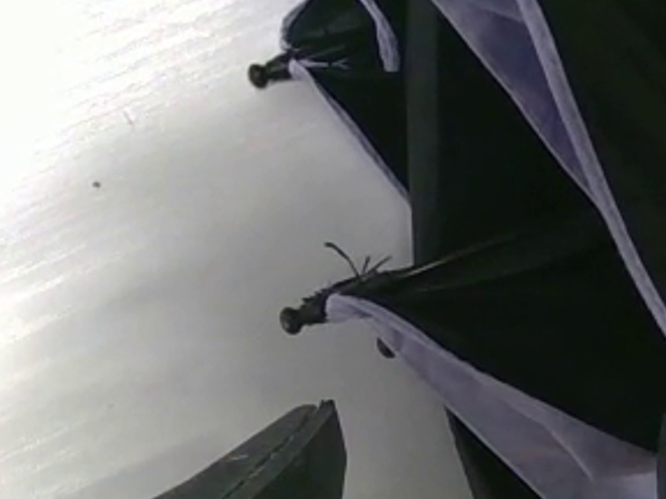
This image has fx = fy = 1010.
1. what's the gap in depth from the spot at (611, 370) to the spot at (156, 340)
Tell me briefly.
Estimated 2 cm.
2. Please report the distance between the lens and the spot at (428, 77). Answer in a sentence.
Its depth is about 16 cm.
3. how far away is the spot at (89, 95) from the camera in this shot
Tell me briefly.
About 17 cm.
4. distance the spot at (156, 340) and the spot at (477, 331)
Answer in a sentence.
They're about 6 cm apart.
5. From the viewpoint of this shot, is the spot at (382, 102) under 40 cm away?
Yes.
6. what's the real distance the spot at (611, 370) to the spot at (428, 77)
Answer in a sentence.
The distance is about 5 cm.
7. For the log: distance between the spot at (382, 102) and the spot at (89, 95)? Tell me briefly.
Roughly 5 cm.
